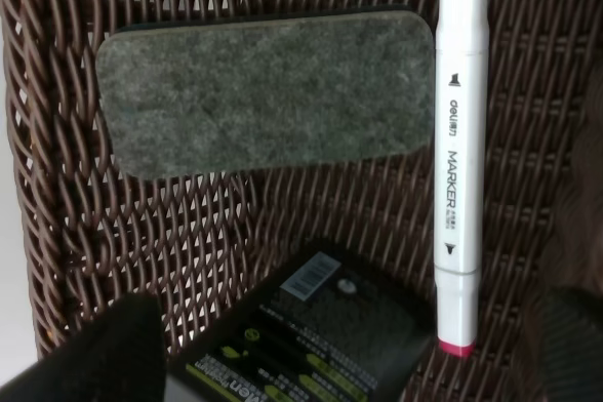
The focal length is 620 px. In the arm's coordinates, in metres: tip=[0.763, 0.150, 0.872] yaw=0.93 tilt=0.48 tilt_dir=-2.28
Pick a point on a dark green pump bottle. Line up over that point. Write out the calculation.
Dark green pump bottle: at (307, 342)
Spot straight below the gripper: (498, 134)
Offset right in the picture ≈ -0.045 m
Offset up in the picture ≈ -0.063 m
Picture right, in the arm's axes = (cos(yaw), sin(yaw)) = (cos(0.93), sin(0.93)) = (0.598, 0.802)
Picture up, in the arm's axes = (-sin(yaw), cos(yaw)) = (-0.802, 0.598)
Move = offset right × picture right + offset up × picture up = -0.045 × (0.598, 0.802) + (-0.063) × (-0.802, 0.598) = (0.024, -0.074) m
New position = tip + move = (0.763, 0.150) + (0.024, -0.074) = (0.787, 0.076) m
Distance to move = √(0.024² + (-0.074)²) = 0.078 m
Lined up already (within 0.02 m)? 0.078 ≥ 0.02, so no
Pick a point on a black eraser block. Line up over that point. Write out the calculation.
Black eraser block: at (264, 93)
Spot straight below the gripper: (498, 134)
Offset right in the picture ≈ -0.069 m
Offset up in the picture ≈ 0.019 m
Picture right, in the arm's axes = (cos(yaw), sin(yaw)) = (cos(0.93), sin(0.93)) = (0.598, 0.802)
Picture up, in the arm's axes = (-sin(yaw), cos(yaw)) = (-0.802, 0.598)
Move = offset right × picture right + offset up × picture up = -0.069 × (0.598, 0.802) + 0.019 × (-0.802, 0.598) = (-0.057, -0.044) m
New position = tip + move = (0.763, 0.150) + (-0.057, -0.044) = (0.706, 0.106) m
Distance to move = √((-0.057)² + (-0.044)²) = 0.072 m
Lined up already (within 0.02 m)? 0.072 ≥ 0.02, so no
